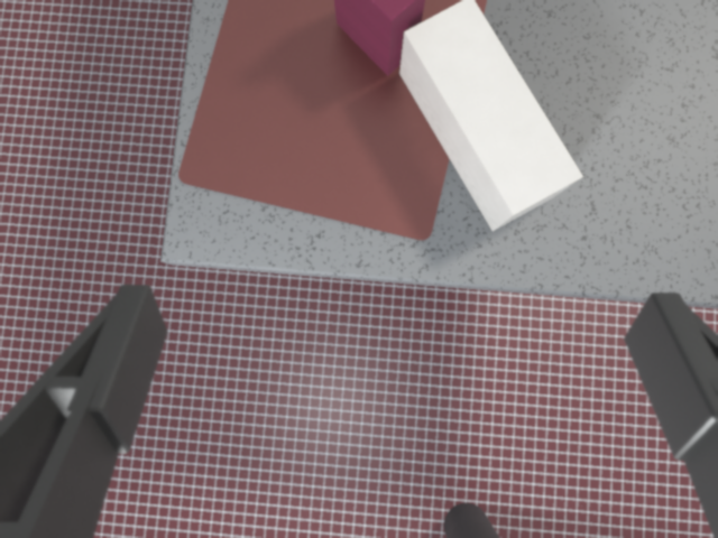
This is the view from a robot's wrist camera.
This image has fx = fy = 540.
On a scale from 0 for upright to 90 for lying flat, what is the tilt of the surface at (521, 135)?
90°
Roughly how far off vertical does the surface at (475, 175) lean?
0°
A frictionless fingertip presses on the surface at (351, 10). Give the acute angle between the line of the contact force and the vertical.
90°
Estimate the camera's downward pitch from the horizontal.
84°
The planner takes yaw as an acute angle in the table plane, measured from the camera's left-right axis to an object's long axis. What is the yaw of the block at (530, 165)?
61°
